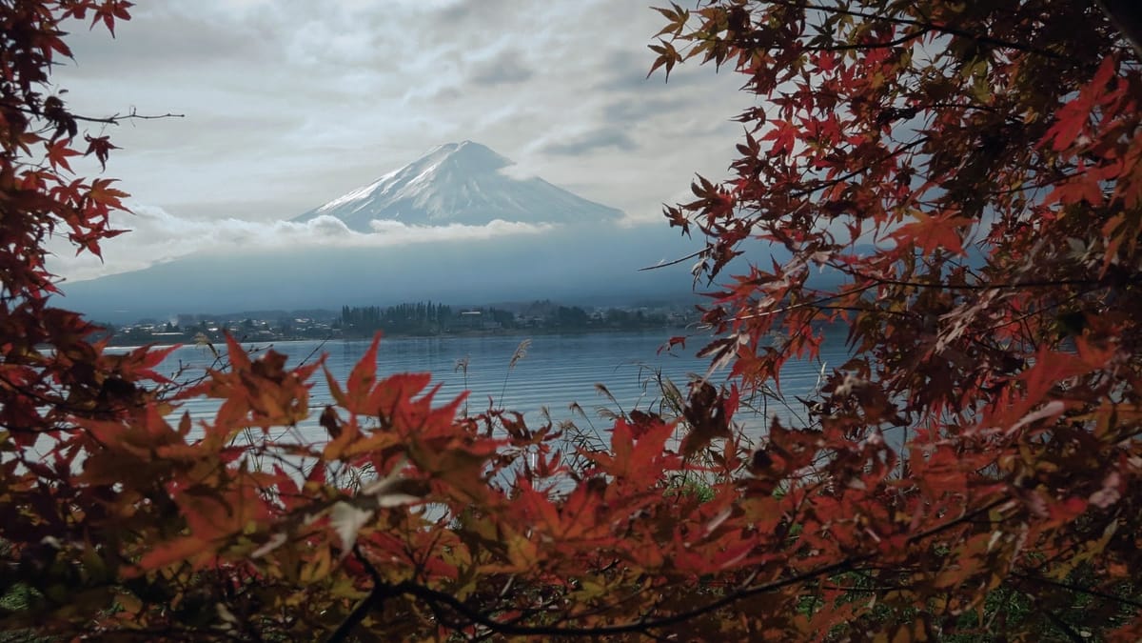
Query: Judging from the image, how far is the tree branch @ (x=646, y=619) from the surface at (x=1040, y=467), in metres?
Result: Estimated: 0.52 meters.
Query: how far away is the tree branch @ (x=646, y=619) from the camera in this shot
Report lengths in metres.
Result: Maybe 1.32 meters.
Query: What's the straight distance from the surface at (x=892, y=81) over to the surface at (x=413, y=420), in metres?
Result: Straight line: 0.95 meters.
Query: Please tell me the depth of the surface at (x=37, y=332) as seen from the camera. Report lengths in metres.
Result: Maybe 1.37 meters.
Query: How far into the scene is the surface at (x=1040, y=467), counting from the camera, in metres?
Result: About 1.31 meters from the camera.
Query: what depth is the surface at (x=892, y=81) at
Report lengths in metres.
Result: The surface at (x=892, y=81) sits about 1.67 meters away.
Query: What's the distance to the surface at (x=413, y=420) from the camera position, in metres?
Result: Its depth is about 1.24 meters.
